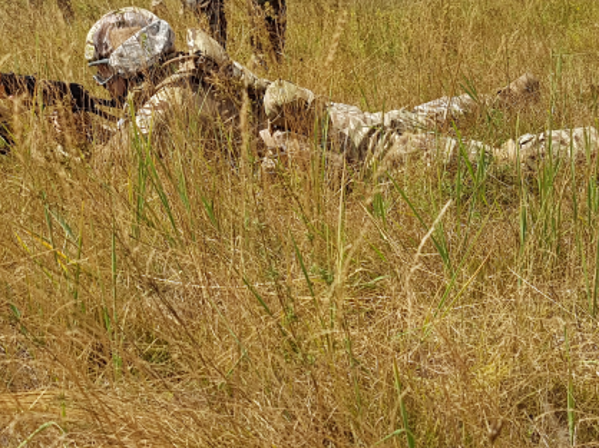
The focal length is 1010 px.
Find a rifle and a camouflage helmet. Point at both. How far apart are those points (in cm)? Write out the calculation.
Rifle: pixel (22, 89), depth ≈ 293.7 cm
Camouflage helmet: pixel (126, 43), depth ≈ 321.8 cm
Difference across the image ≈ 32.0 cm
Depth difference = 321.8 − 293.7 = 28.1 cm
Straight-line distance = √(difference across the image² + depth difference²) = √(32.0² + 28.1²) = 42.6 cm
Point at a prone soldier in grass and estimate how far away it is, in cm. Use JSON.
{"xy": [287, 110], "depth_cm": 284.2}
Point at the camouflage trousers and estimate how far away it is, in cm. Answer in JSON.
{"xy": [389, 125], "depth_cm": 296.0}
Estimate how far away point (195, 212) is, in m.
2.555
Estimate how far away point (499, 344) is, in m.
2.056
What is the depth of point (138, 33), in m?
3.221
